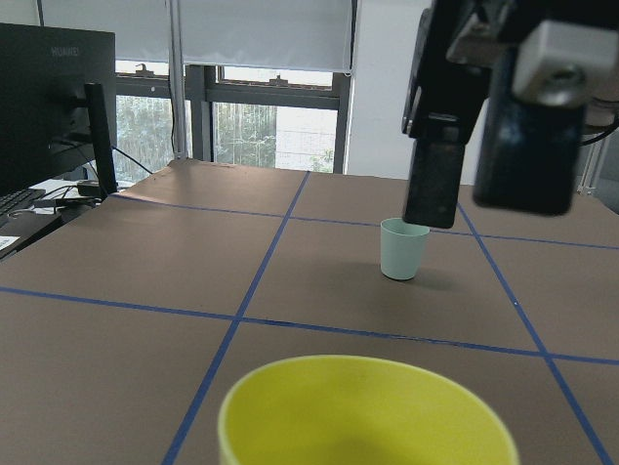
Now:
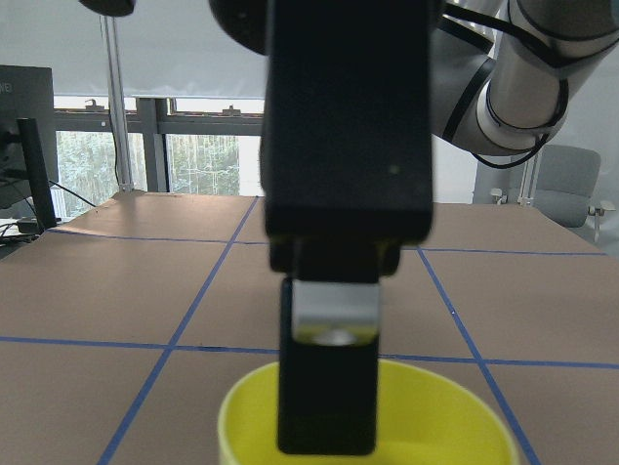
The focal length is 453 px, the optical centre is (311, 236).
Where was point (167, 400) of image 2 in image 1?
[240, 370]
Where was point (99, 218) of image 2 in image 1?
[157, 185]
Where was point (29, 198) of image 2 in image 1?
[92, 162]
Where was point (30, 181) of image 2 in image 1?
[94, 145]
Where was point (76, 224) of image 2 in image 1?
[136, 190]
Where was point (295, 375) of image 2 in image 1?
moved
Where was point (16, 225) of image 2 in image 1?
[76, 187]
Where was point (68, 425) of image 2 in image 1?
[149, 388]
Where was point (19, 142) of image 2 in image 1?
[85, 106]
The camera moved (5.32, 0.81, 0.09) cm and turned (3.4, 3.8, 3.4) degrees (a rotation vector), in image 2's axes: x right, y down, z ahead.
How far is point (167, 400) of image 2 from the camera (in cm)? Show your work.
Match in image 1: (240, 370)
Lens distortion: small
Corrected for the turn = (240, 370) rotated by (-3.4, -3.8, -3.4) degrees = (216, 407)
Parallax in x = 216 - 167 = 49 px
Pixels from centre = 216 - 311 = -95 px
Depth = (focal length * move right - pixels from centre * move ahead) / parallax = (453 * 5.32 - (-95) * 0.09) / 49 = (2409.96 - (-8.55)) / 49 = 2418.51 / 49 = 49.4 cm
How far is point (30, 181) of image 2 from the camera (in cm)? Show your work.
Match in image 1: (94, 145)
Lens distortion: small
Corrected for the turn = (94, 145) rotated by (-3.4, -3.8, -3.4) degrees = (54, 184)
Parallax in x = 54 - 30 = 24 px
Pixels from centre = 54 - 311 = -257 px
Depth = (focal length * move right - pixels from centre * move ahead) / parallax = (453 * 5.32 - (-257) * 0.09) / 24 = (2409.96 - (-23.13)) / 24 = 2433.09 / 24 = 101.4 cm
